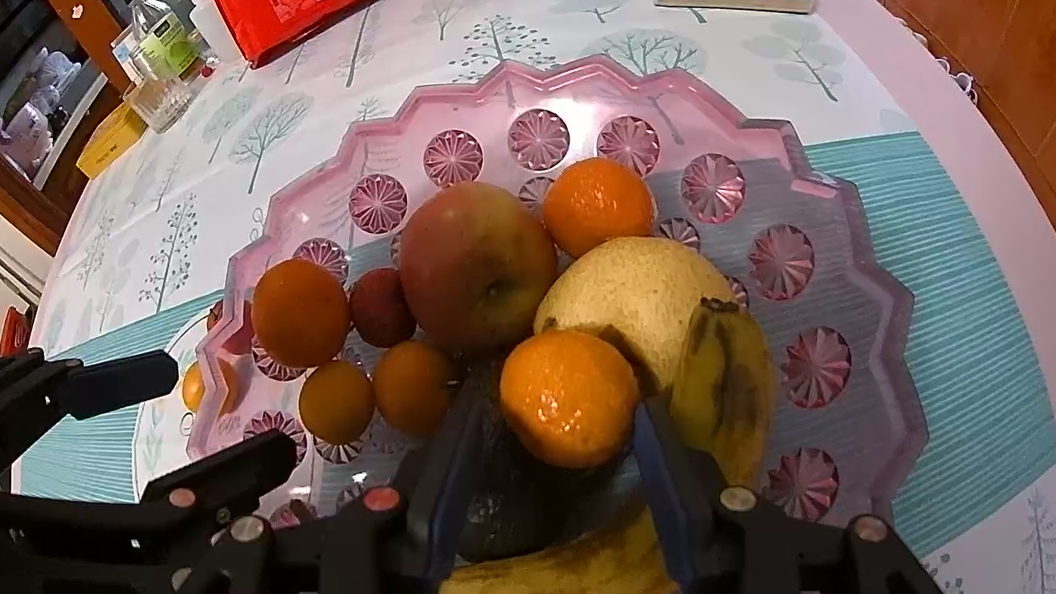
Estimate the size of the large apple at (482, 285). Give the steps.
Physical size ≈ 6.6 cm
Opposite edges: (459, 184), (497, 347)
Size in the image = √((497 - 459)² + (347 - 184)²) = 167 px
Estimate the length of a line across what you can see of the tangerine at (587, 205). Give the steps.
Physical size ≈ 4.3 cm
Opposite edges: (543, 220), (646, 187)
Size in the image = √((646 - 543)² + (220 - 187)²) = 108 px
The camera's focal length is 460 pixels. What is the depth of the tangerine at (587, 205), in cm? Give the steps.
Distance from the camera = focal length × physical size / size in the image = 460 × 4.3 / 108 = 18.3 cm
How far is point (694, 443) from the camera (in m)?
0.112
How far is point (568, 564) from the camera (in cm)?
11.7
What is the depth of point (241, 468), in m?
0.098
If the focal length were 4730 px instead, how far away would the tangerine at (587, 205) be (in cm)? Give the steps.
Distance from the camera = focal length × physical size / size in the image = 4730 × 4.3 / 108 = 188.3 cm
